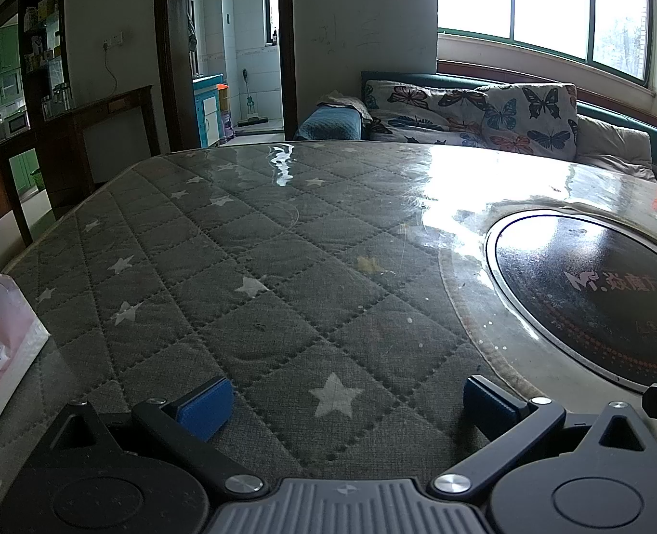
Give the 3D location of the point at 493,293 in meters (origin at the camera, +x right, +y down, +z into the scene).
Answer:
(0.103, 0.015, 0.206)

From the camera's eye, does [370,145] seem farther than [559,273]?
Yes

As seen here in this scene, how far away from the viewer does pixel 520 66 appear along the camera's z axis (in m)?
1.934

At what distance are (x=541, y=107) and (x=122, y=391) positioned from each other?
193.7 centimetres

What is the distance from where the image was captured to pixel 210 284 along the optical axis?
8.78 inches

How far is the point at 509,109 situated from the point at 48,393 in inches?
73.94

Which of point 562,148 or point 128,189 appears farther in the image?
point 562,148

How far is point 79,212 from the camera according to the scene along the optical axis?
0.358 m

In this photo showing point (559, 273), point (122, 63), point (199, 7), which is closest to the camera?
point (559, 273)

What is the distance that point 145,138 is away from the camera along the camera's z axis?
1950mm

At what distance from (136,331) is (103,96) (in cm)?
242.6

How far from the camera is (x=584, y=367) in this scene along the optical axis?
0.496 feet

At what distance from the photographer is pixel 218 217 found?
308 mm

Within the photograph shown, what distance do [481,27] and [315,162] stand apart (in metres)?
2.503

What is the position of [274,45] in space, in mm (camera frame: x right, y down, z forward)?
(-621, -2448, 3368)

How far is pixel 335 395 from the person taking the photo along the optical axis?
0.495 ft

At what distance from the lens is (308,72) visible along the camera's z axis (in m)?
1.730

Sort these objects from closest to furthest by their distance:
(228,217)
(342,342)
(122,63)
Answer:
(342,342), (228,217), (122,63)

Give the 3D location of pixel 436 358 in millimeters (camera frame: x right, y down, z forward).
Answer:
(53, 45, 166)

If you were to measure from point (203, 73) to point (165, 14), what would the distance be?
193.4 cm

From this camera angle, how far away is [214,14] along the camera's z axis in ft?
9.979

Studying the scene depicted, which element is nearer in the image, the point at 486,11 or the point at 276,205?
the point at 276,205

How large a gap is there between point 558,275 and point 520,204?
125mm
